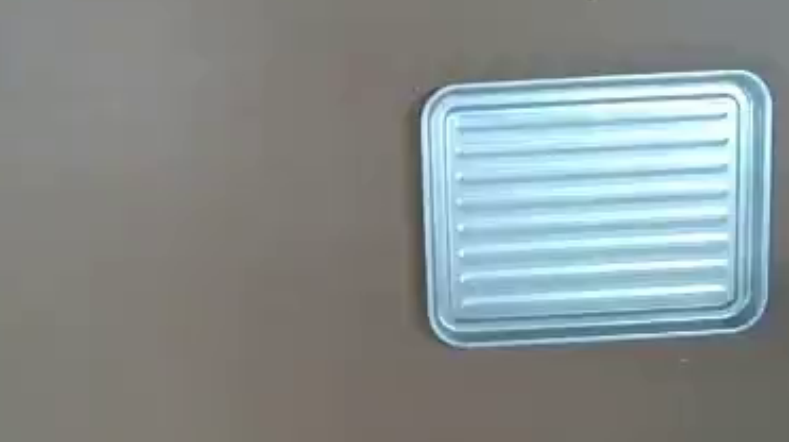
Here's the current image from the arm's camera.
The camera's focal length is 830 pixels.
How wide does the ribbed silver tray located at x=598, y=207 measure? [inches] 10.1
